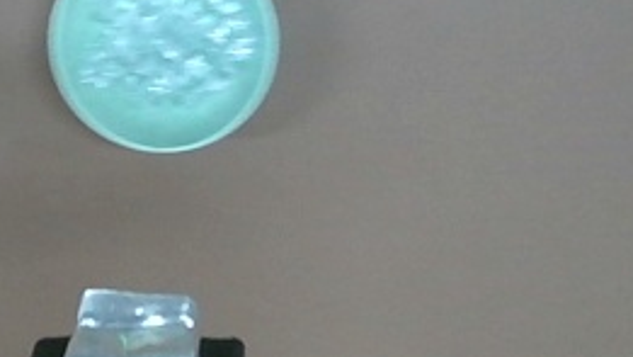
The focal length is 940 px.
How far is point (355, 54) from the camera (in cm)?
61.5
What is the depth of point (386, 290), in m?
0.636
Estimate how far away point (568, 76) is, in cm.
61.1
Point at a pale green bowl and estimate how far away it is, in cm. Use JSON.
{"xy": [163, 30], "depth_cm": 58.9}
